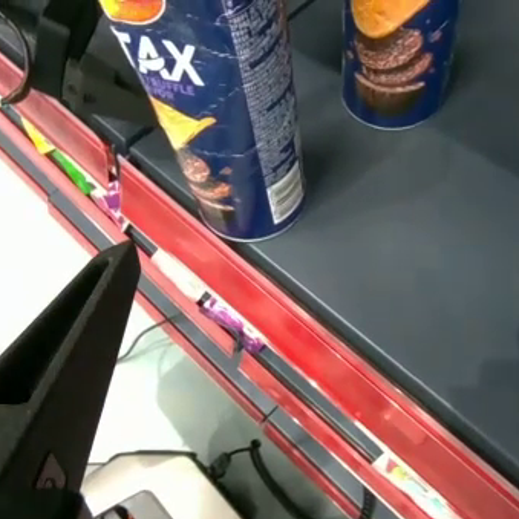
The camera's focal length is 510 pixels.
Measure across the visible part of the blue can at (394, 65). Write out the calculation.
True size ≈ 6.1 cm
Endpoints: (343, 65), (450, 65)
Apparent size = 450 - 343 = 107 px
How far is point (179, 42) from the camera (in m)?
0.169
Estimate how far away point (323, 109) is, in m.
0.331
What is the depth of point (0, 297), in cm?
130.8
